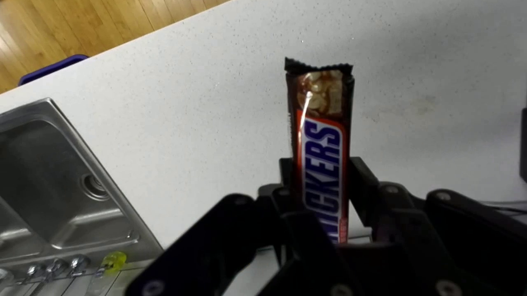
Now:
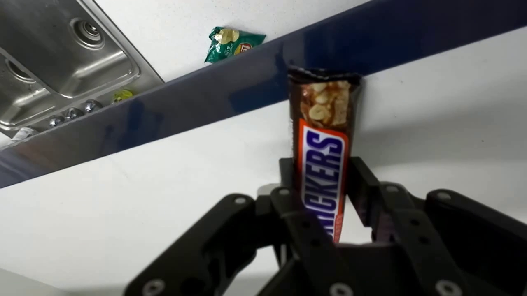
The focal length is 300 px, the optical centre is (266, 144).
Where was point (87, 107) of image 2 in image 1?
[74, 261]
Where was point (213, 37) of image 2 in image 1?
hidden
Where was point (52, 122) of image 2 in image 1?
[31, 269]
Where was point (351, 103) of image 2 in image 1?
moved
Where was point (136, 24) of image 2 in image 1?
[147, 200]
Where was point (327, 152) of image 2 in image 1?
moved
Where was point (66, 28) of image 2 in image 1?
[76, 179]
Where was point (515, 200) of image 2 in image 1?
out of view
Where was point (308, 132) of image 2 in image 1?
moved
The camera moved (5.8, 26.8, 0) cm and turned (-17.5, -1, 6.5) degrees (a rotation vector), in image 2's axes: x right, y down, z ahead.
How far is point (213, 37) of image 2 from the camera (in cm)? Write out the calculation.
Same point in image 1: hidden, so can't triangulate
Depth by eye ~ 80.6 cm
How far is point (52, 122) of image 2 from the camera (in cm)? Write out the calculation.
Same point in image 1: (31, 269)
Lens distortion: small
Corrected for the turn = (31, 269) rotated by (17.5, 1, -6.5) degrees = (68, 193)
Disparity in y = 193 - 122 = 71 px
Pixels from centre = 193 - 144 = 49 px
Depth = (focal length * move down - pixels from centre * move ahead) / disparity = (300 * 26.8 - 49 * 0) / 71 = (8040 - 0) / 71 = 8040 / 71 = 113.2 cm
